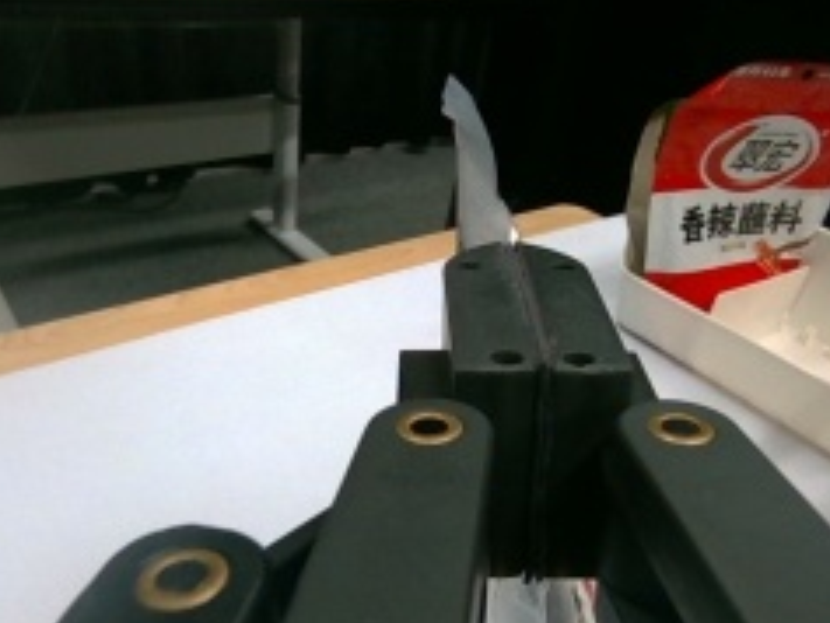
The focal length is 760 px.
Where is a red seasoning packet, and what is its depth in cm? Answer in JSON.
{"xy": [772, 131], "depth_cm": 51.6}
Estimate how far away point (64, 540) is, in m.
0.350
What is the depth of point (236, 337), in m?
0.511
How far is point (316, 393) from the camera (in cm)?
47.3
